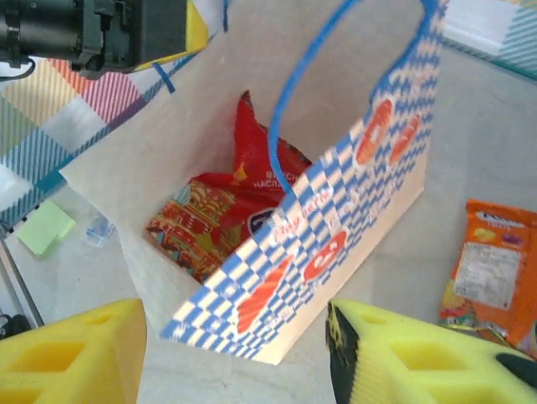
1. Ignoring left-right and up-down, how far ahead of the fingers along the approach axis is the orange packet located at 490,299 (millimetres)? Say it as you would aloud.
Two hundred ten millimetres
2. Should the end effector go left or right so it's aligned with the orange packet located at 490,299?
Right
